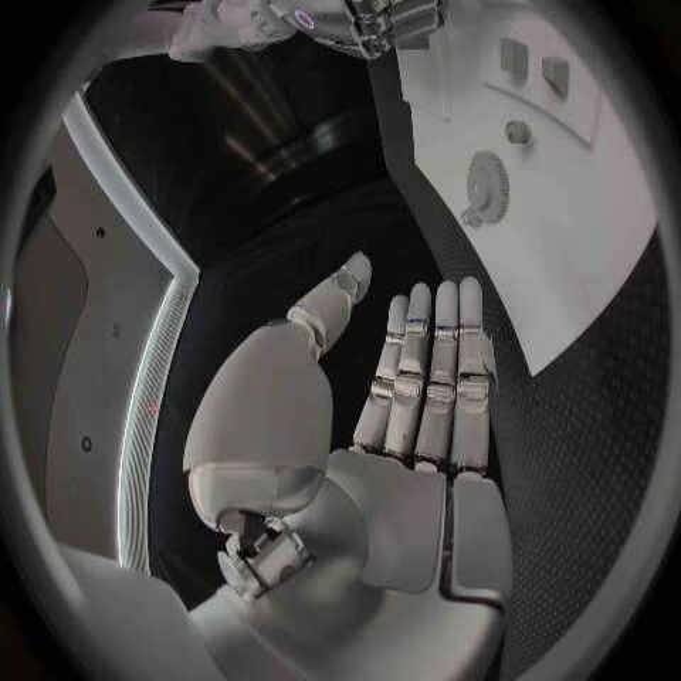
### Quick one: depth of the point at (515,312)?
The depth is 126 mm.

